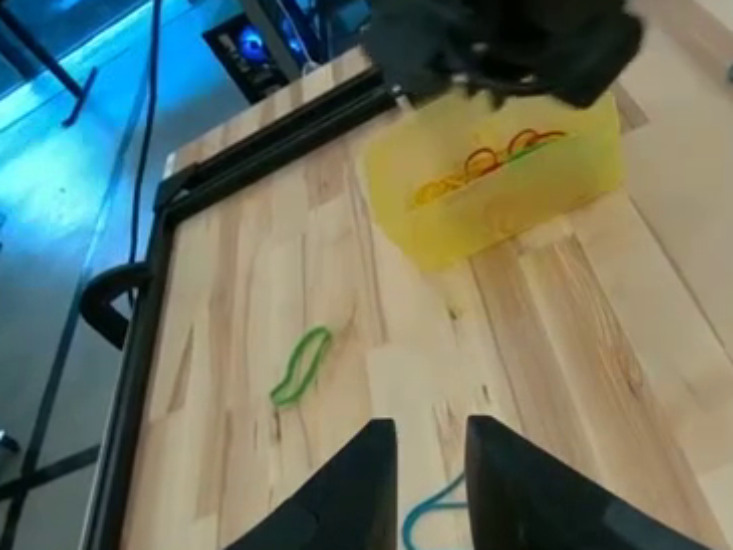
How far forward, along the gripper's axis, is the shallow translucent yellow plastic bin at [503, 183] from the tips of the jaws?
37.2 cm.

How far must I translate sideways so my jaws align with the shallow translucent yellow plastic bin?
7.8 cm to the right.

